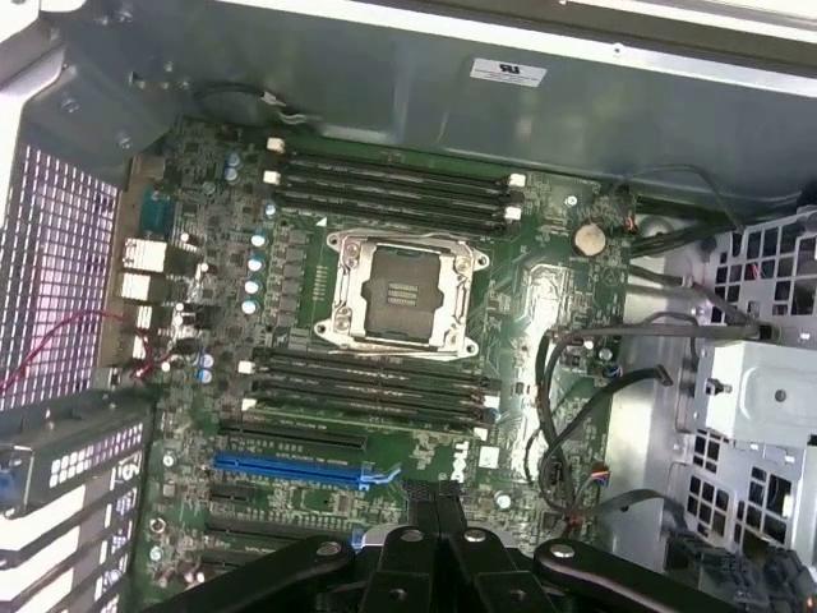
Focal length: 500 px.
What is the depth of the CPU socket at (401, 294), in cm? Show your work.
Actual span ≈ 8.4 cm
Endpoints: (334, 286), (468, 302)
Span in pixels = √((468 − 334)² + (302 − 286)²) = 135 px
Depth = focal length × actual span / span in pixels = 500 × 8.4 / 135 = 31.1 cm
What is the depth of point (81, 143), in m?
0.226
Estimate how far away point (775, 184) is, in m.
0.291
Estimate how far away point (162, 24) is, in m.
0.204
